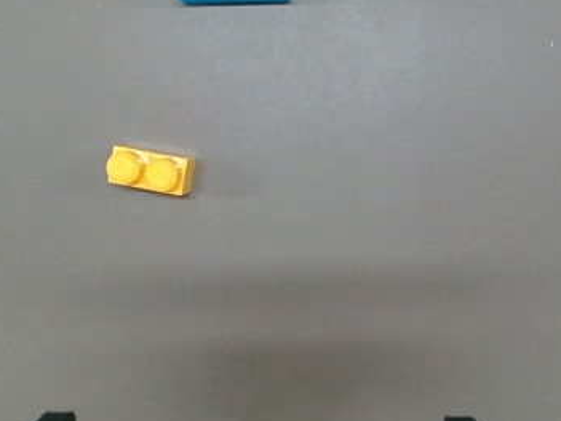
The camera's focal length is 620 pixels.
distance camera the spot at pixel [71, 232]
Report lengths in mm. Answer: Approx. 558 mm
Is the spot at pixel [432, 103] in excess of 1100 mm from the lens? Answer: No
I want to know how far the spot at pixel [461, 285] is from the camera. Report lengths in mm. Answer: Approx. 545 mm
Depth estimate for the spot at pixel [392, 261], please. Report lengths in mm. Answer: Approx. 546 mm
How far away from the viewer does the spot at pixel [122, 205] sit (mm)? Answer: Approx. 553 mm
